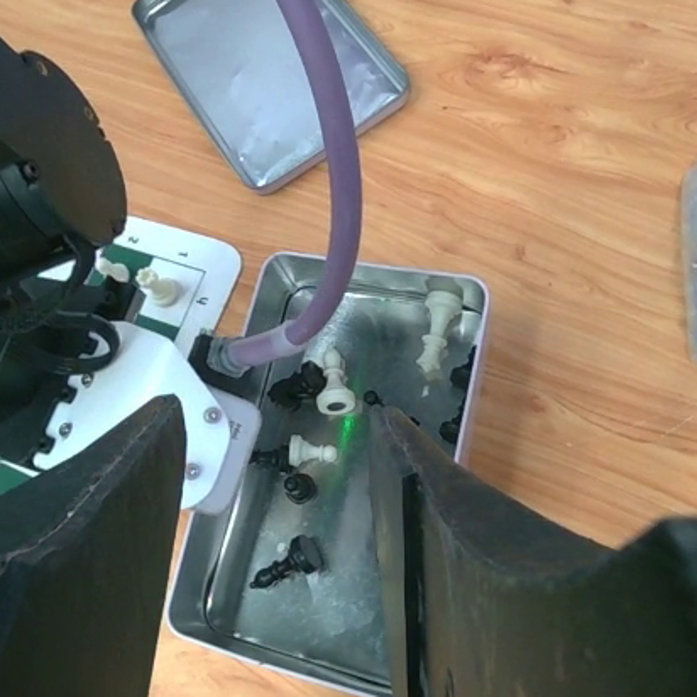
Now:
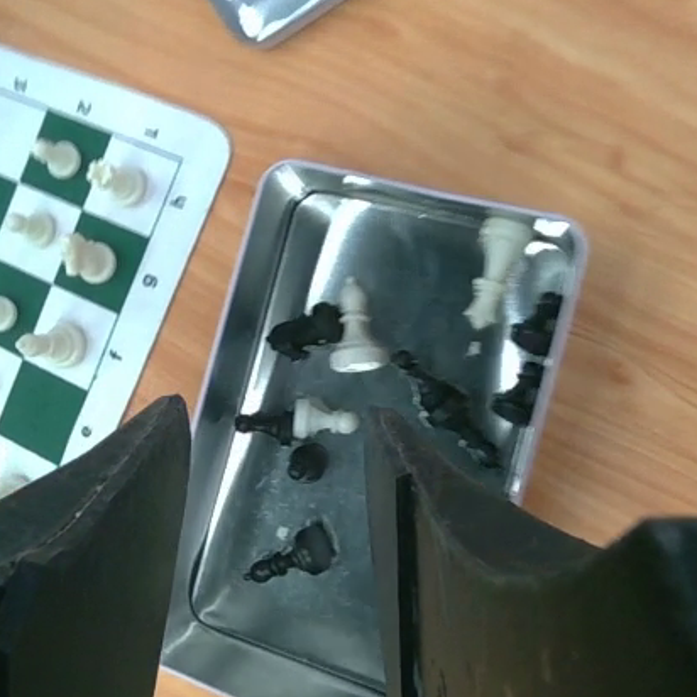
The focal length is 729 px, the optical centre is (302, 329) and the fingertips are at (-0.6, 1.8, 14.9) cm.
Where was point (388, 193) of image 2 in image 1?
[356, 282]
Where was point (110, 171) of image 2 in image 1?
[151, 280]
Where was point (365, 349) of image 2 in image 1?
[343, 394]
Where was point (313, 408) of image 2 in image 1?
[304, 441]
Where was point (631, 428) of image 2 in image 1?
[550, 444]
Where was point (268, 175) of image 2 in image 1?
[265, 268]
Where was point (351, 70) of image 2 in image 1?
[328, 205]
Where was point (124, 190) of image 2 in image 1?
[160, 293]
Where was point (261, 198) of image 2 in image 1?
[260, 287]
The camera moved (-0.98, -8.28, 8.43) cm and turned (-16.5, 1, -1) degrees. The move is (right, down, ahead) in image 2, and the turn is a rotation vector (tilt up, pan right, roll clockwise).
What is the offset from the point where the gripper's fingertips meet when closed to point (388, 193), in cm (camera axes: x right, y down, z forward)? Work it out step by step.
Match in image 1: (356, 282)
Lens distortion: small
Without the rotation = (356, 282) rotated by (16.5, -1, 1) degrees = (349, 62)
Shift in y = 62 - 193 = -131 px
Pixels from centre = 62 - 329 = -267 px
Depth = (focal length * move down - pixels from centre * move ahead) / shift = (729 * (-8.28) - (-267) * 8.43) / (-131) = (-6036.12 - (-2250.81)) / (-131) = -3785.31 / (-131) = 28.9 cm
Right of the camera = (x - centre x) * depth / focal length = (388 - 302) * 28.9 / 729 = 3.4 cm
Down from the camera = (y - centre y) * depth / focal length = (193 - 329) * 28.9 / 729 = -5.4 cm
Offset = (right, down, depth) - fingertips = (3.4, -5.4, 28.9) - (-0.6, 1.8, 14.9) = (4.0, -7.2, 14.0) cm
Would closing now pinch that exact spot? no
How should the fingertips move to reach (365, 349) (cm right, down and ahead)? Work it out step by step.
Match in image 1: (343, 394)
Lens distortion: small
Without the rotation = (343, 394) rotated by (16.5, -1, 1) degrees = (331, 183)
Shift in y = 183 - 349 = -166 px
Pixels from centre = 183 - 329 = -146 px
Depth = (focal length * move down - pixels from centre * move ahead) / shift = (729 * (-8.28) - (-146) * 8.43) / (-166) = (-6036.12 - (-1230.78)) / (-166) = -4805.34 / (-166) = 28.9 cm
Right of the camera = (x - centre x) * depth / focal length = (365 - 302) * 28.9 / 729 = 2.5 cm
Down from the camera = (y - centre y) * depth / focal length = (349 - 329) * 28.9 / 729 = 0.8 cm
Offset = (right, down, depth) - fingertips = (2.5, 0.8, 28.9) - (-0.6, 1.8, 14.9) = (3.1, -1.0, 14.0) cm
Would closing now pinch that exact spot? no
